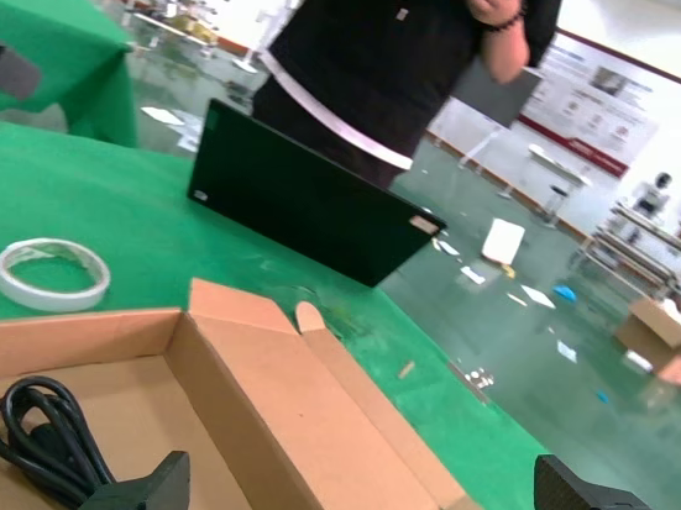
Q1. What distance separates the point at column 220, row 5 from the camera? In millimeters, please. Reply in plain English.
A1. The depth is 5370 mm.

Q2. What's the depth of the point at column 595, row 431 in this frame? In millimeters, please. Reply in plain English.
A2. 2497 mm, roughly.

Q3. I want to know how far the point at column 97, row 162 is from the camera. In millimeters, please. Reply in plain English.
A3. Its depth is about 662 mm.

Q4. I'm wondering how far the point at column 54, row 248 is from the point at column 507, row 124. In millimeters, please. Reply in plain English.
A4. Close to 6764 mm.

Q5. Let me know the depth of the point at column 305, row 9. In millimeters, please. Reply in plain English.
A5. Estimated at 1041 mm.

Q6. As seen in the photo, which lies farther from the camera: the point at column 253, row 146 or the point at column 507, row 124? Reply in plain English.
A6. That would be the point at column 507, row 124.

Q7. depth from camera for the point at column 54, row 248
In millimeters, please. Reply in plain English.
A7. 461 mm.

